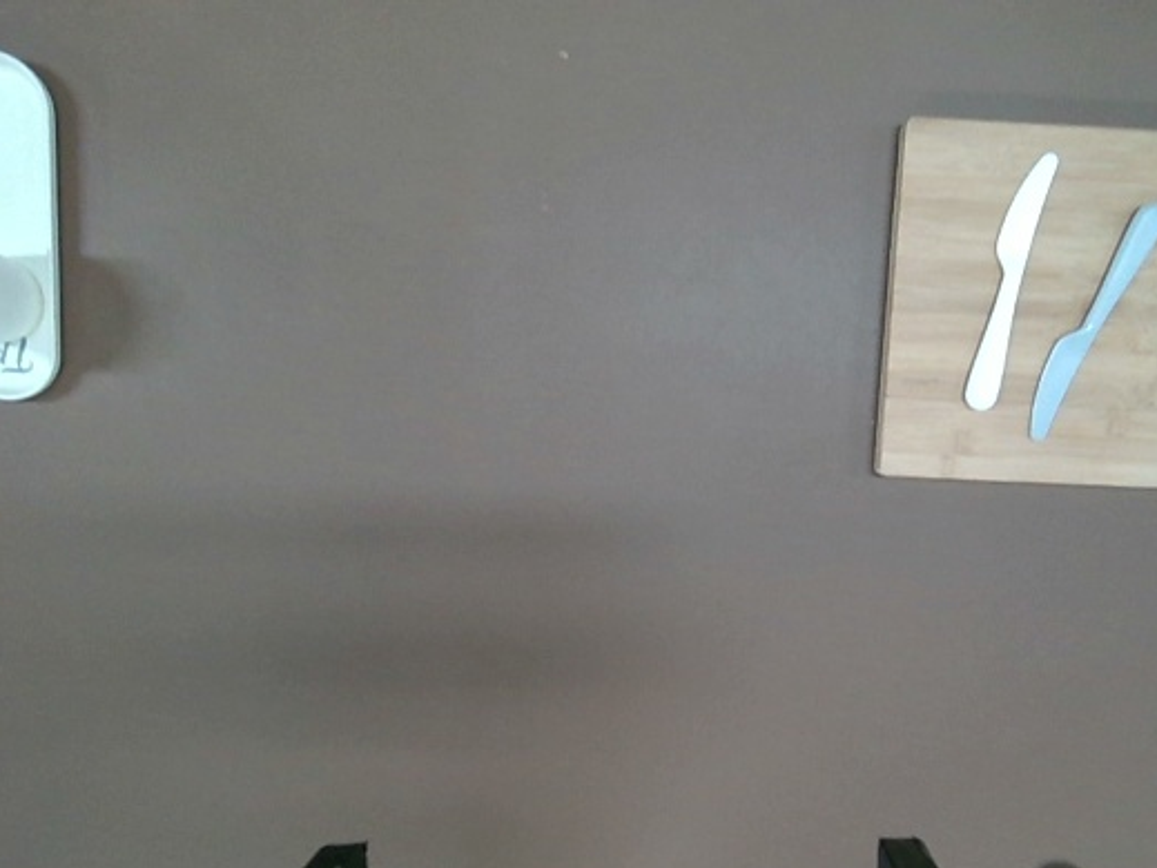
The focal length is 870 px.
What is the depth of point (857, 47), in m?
0.572
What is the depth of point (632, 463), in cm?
61.3
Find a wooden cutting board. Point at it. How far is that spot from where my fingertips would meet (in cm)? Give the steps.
Where the fingertips would meet: pixel (623, 853), depth ≈ 16.4 cm
Wooden cutting board: pixel (1122, 300), depth ≈ 59.1 cm
Forward = object depth − fingertip depth = 59.1 − 16.4 = 42.7 cm
Right of the fingertips ≈ 31.5 cm
Down from the fingertips ≈ -22.4 cm
Distance = √(forward² + right² + down²) = √(42.7² + 31.5² + (-22.4)²) = 57.6 cm
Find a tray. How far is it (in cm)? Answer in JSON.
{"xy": [1, 132], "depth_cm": 56.0}
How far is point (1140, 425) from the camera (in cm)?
60.7
